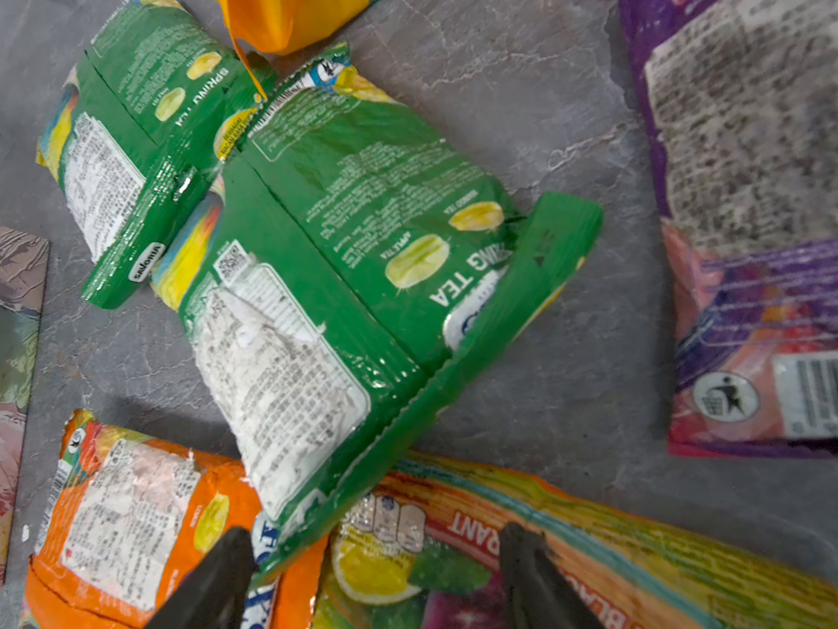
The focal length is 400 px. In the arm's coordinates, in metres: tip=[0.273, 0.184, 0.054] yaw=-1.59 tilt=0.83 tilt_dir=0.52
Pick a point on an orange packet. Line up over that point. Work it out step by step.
Orange packet: pixel (148, 499)
Spot straight below the gripper: (406, 526)
Offset right in the image ≈ -0.106 m
Offset up in the image ≈ 0.001 m
Image right, in the arm's axes = (cos(yaw), sin(yaw)) = (cos(-1.59), sin(-1.59)) = (-0.019, -1.000)
Image up, in the arm's axes = (-sin(yaw), cos(yaw)) = (1.000, -0.019)
Move = offset right * image right + offset up * image up = -0.106 * (-0.019, -1.000) + 0.001 * (1.000, -0.019) = (0.003, 0.106) m
New position = tip + move = (0.273, 0.184) + (0.003, 0.106) = (0.276, 0.290) m
Distance to move = sqrt(0.003^2 + 0.106^2) = 0.106 m
Lined up already (within 0.02 m)? 0.106 >= 0.02, so no
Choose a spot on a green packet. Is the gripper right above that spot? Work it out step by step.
Green packet: pixel (331, 272)
Spot straight below the gripper: (406, 526)
Offset right in the image ≈ -0.013 m
Offset up in the image ≈ 0.069 m
Image right, in the arm's axes = (cos(yaw), sin(yaw)) = (cos(-1.59), sin(-1.59)) = (-0.019, -1.000)
Image up, in the arm's axes = (-sin(yaw), cos(yaw)) = (1.000, -0.019)
Move = offset right * image right + offset up * image up = -0.013 * (-0.019, -1.000) + 0.069 * (1.000, -0.019) = (0.069, 0.012) m
New position = tip + move = (0.273, 0.184) + (0.069, 0.012) = (0.342, 0.196) m
Distance to move = sqrt(0.069^2 + 0.012^2) = 0.070 m
Lined up (within 0.02 m)? 0.070 >= 0.02, so no
